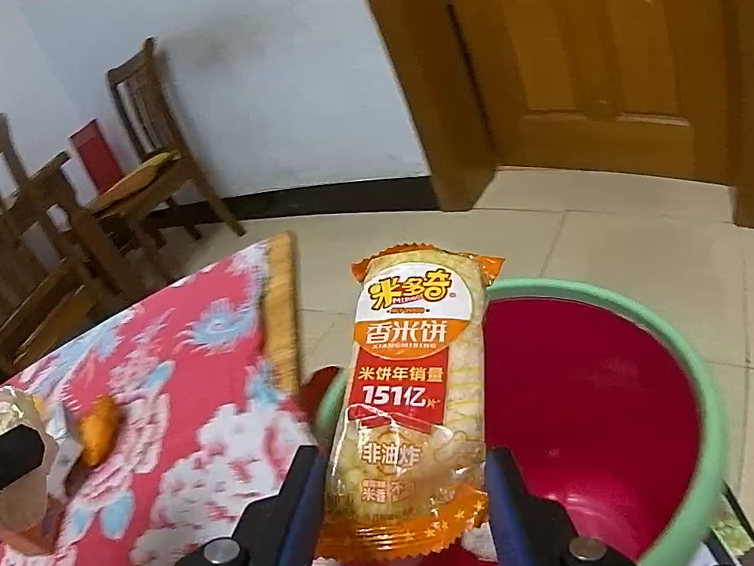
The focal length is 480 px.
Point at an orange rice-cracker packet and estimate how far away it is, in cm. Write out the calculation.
Position in the image: (411, 395)
Edge pixels: (345, 398), (484, 414)
Apparent size = √((484 − 345)² + (414 − 398)²) = 140 px
Real size ≈ 3.7 cm
Depth = focal length × real size ÷ apparent size = 480 × 3.7 ÷ 140 = 12.7 cm
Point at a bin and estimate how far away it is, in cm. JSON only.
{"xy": [591, 405], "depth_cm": 36.4}
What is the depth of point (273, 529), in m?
0.084
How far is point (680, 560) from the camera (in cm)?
15.9
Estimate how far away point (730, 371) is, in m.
0.773
